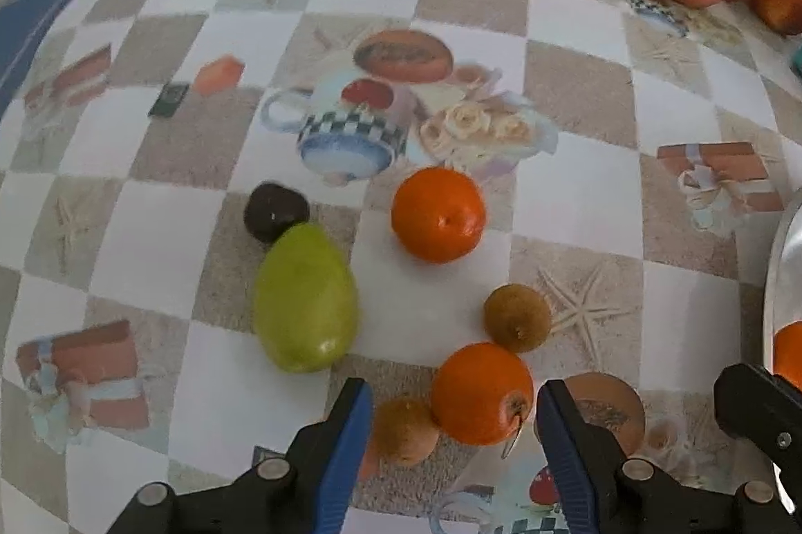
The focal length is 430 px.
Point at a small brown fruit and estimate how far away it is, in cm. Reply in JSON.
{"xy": [518, 315], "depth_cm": 15.6}
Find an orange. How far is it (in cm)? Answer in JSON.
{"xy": [437, 218], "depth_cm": 15.6}
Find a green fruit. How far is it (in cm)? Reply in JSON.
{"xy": [306, 296], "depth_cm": 13.6}
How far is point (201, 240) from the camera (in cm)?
17.1
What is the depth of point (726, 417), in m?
0.123
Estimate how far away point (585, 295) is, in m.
0.185
